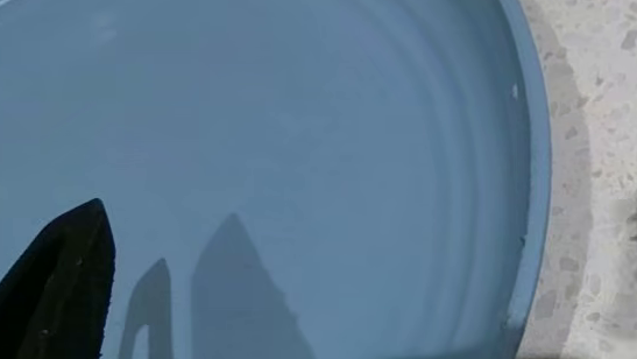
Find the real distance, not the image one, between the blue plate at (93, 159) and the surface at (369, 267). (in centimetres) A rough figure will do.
8 centimetres
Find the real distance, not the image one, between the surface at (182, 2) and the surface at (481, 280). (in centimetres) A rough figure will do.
12 centimetres
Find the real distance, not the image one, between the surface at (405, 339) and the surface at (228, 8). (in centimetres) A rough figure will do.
10 centimetres
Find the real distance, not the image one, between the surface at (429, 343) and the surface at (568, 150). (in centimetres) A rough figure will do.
5 centimetres
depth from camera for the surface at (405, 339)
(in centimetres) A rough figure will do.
14 centimetres
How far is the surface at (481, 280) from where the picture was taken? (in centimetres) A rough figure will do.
14 centimetres
